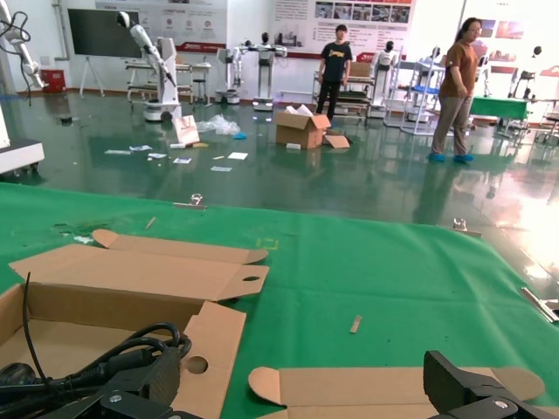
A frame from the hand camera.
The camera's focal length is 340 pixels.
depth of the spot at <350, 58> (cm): 485.8
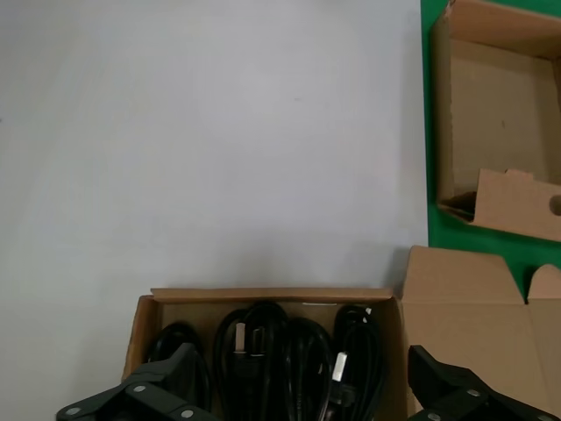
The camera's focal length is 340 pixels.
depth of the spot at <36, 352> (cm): 25.0
